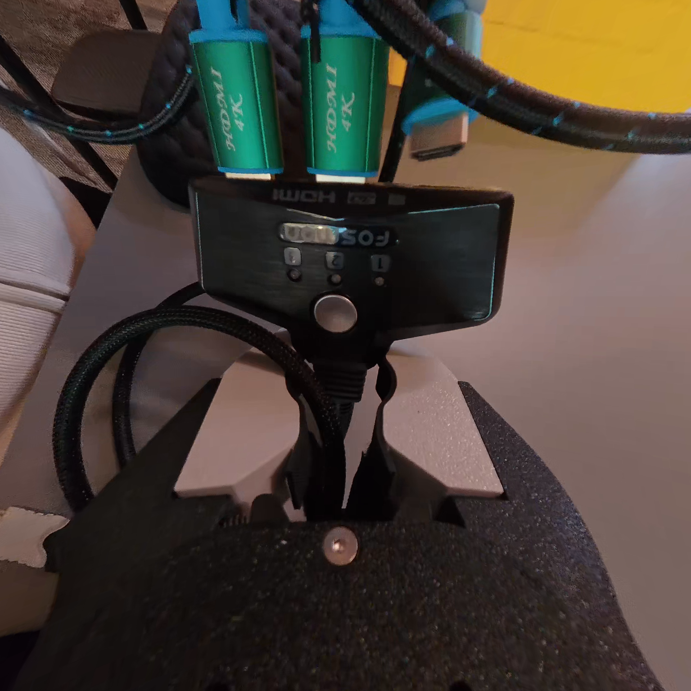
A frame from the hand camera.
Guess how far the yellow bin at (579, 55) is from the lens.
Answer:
212 millimeters
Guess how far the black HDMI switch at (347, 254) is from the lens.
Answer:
84 millimeters
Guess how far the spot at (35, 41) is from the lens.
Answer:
1044 millimeters
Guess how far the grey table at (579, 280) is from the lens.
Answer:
220 millimeters
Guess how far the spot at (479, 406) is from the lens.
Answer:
85 millimeters
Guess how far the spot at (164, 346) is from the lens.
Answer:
169 millimeters
